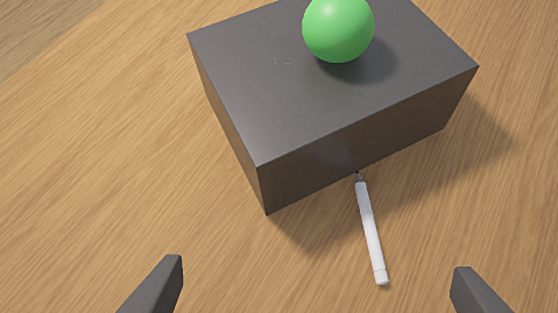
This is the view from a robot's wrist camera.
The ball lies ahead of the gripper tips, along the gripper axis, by 17.1 centimeters.
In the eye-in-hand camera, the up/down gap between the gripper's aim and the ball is 7.5 centimeters up.
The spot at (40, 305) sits 29.1 centimeters from the gripper's fingertips.
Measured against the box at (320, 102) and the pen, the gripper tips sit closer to the box.
